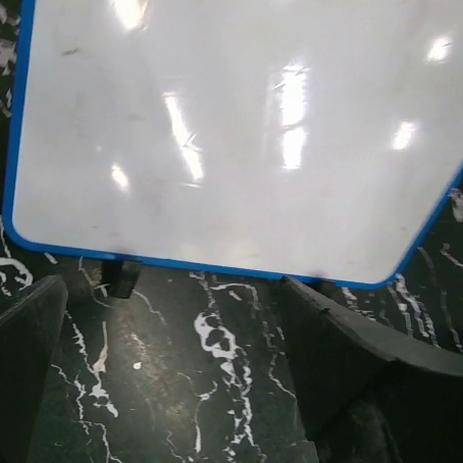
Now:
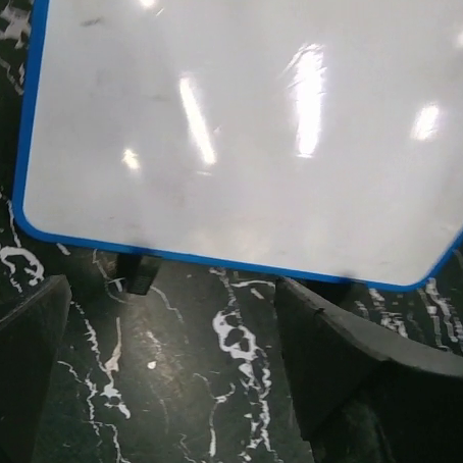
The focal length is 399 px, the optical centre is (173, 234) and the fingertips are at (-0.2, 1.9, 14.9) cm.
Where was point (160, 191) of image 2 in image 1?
[140, 200]
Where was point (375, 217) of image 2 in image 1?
[340, 220]
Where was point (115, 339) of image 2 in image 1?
[102, 341]
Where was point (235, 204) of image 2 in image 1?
[211, 211]
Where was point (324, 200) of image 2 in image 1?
[295, 206]
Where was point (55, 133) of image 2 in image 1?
[41, 149]
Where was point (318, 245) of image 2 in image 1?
[291, 247]
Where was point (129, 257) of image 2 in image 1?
[113, 263]
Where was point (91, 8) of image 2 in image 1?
[69, 41]
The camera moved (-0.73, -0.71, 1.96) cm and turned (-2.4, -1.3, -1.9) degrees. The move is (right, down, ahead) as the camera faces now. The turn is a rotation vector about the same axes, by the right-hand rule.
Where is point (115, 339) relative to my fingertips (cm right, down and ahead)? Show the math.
Same point in image 1: (102, 341)
Lens distortion: small
With the camera's turn undone = (102, 341) rotated by (2.4, 1.3, 1.9) degrees = (109, 321)
Parallax in y = 321 - 339 = -18 px
Pixels from centre = 321 - 234 = 87 px
Depth = (focal length * move down - pixels from centre * move ahead) / parallax = (399 * (-0.71) - 87 * 1.96) / (-18) = (-283.29 - 170.52) / (-18) = -453.81 / (-18) = 25.2 cm
Right of the camera = (x - centre x) * depth / focal length = (115 - 173) * 25.2 / 399 = -3.7 cm
Down from the camera = (y - centre y) * depth / focal length = (339 - 234) * 25.2 / 399 = 6.6 cm
From the fingertips = (right, down, depth) - fingertips = (-3.7, 6.6, 25.2) - (-0.2, 1.9, 14.9) = (-3.5, 4.7, 10.3) cm
Would closing now pinch that exact spot? no
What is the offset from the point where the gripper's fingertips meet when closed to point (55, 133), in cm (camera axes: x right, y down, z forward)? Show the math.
Same point in image 1: (41, 149)
Lens distortion: small
With the camera's turn undone = (41, 149) rotated by (2.4, 1.3, 1.9) degrees = (53, 128)
Parallax in y = 128 - 133 = -5 px, too small to triangulate
Depth by eye ≈ 19.2 cm
Right of the camera = (x - centre x) * depth / focal length = (55 - 173) * 19.2 / 399 = -5.7 cm
Down from the camera = (y - centre y) * depth / focal length = (133 - 234) * 19.2 / 399 = -4.9 cm
From the fingertips = (right, down, depth) - fingertips = (-5.7, -4.9, 19.2) - (-0.2, 1.9, 14.9) = (-5.5, -6.8, 4.3) cm
Would closing now pinch that exact spot? no
